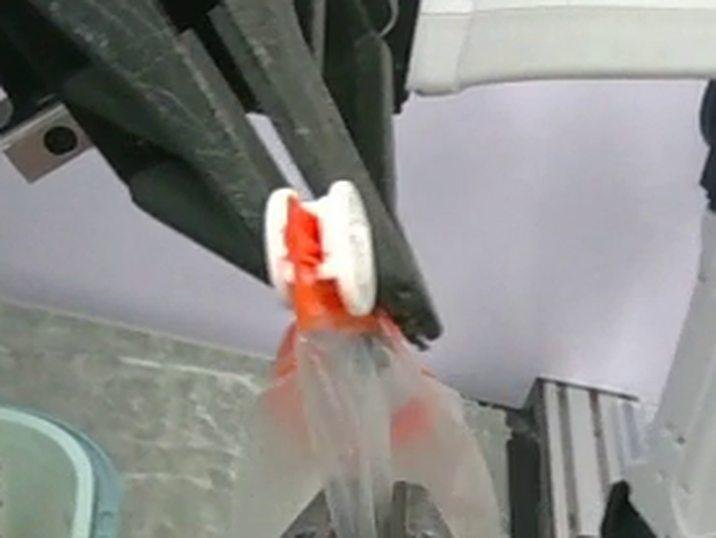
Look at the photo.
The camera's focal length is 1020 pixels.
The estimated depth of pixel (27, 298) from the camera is 88.3 centimeters.
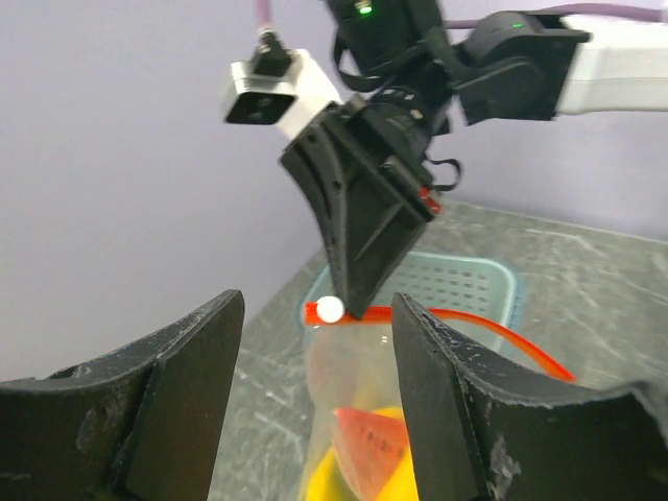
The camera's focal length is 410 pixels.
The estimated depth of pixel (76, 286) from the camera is 58.2 centimeters.
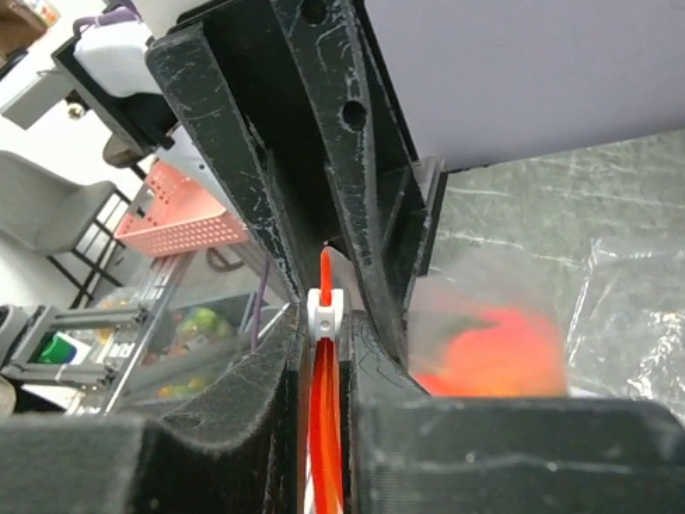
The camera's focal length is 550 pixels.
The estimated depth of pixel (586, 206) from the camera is 66.0 centimeters.
